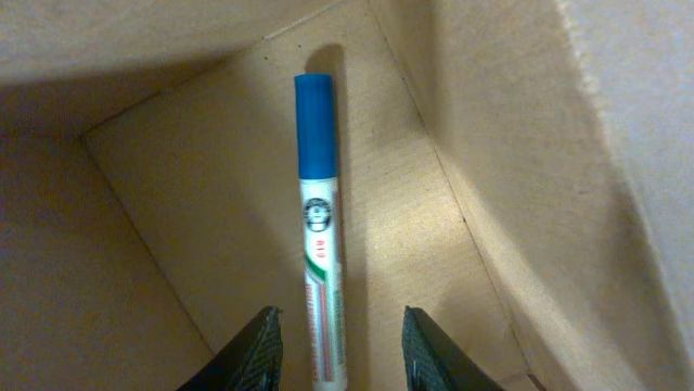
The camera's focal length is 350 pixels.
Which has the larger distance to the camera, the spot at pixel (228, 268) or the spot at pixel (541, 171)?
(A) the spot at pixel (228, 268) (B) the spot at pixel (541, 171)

(A) the spot at pixel (228, 268)

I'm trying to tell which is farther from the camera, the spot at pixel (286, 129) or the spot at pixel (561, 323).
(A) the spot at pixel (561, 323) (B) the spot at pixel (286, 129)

(B) the spot at pixel (286, 129)

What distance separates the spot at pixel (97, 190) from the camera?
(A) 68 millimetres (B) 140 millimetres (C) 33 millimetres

(B) 140 millimetres

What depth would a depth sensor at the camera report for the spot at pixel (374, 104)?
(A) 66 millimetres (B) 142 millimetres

(B) 142 millimetres

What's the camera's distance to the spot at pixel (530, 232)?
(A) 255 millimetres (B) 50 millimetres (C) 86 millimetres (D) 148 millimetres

(C) 86 millimetres

